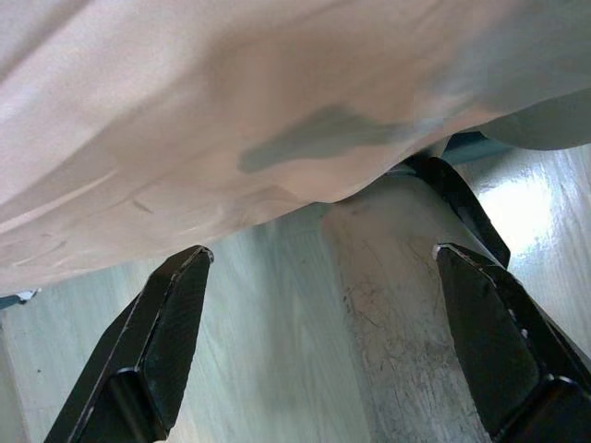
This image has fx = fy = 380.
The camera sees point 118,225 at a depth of 18 centimetres.
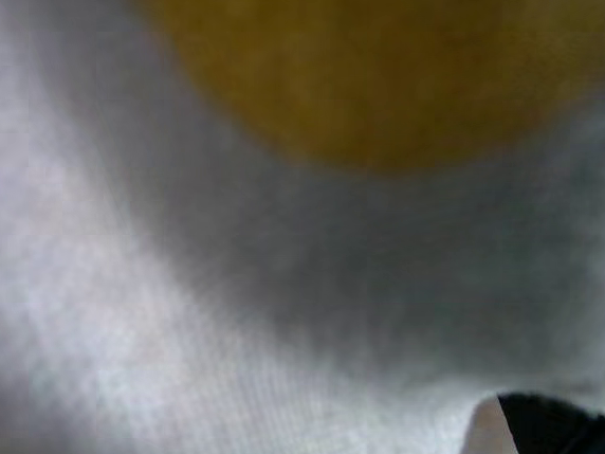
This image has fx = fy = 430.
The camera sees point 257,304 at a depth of 9 centimetres.
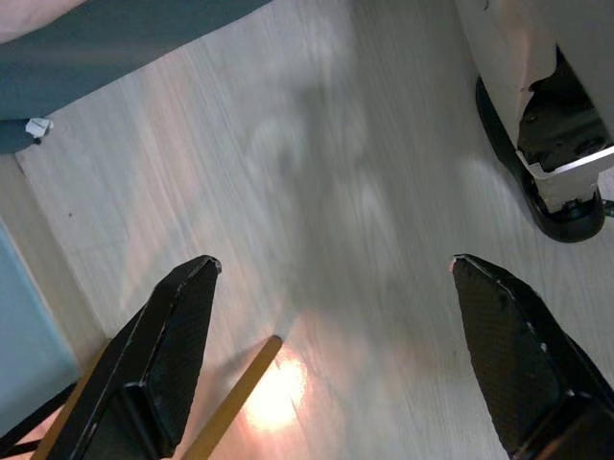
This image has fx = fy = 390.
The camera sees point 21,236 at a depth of 66 centimetres.
